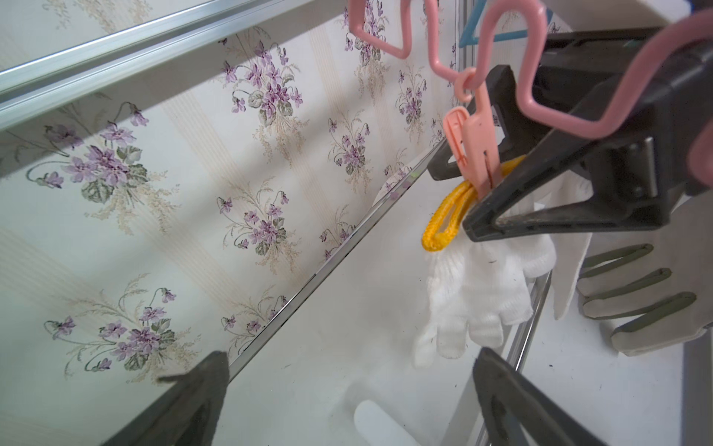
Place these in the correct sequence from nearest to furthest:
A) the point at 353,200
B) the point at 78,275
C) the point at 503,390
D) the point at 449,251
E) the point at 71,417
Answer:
the point at 503,390
the point at 449,251
the point at 78,275
the point at 71,417
the point at 353,200

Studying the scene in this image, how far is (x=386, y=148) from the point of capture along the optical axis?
59.5cm

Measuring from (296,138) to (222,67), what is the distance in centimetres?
13.8

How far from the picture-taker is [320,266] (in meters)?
0.520

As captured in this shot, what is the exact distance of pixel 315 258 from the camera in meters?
0.507

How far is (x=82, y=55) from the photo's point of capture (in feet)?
0.674

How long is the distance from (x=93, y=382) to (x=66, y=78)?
0.320 metres

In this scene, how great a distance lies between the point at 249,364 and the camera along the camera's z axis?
395 mm

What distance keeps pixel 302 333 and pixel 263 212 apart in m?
0.196

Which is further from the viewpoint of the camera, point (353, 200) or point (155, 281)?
point (353, 200)

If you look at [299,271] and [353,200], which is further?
[353,200]

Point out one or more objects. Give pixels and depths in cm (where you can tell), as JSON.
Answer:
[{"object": "pink clip", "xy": [476, 151], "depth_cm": 12.6}, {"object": "white glove", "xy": [482, 293]}]

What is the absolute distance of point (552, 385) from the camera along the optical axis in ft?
0.905

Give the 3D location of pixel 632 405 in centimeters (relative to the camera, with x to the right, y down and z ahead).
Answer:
(27.9, 17.3, 24.8)

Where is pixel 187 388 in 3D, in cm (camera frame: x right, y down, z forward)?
(-4.9, 4.7, 7.5)

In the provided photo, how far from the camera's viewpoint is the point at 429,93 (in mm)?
645

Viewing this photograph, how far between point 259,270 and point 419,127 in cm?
51.0

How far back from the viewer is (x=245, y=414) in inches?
13.53
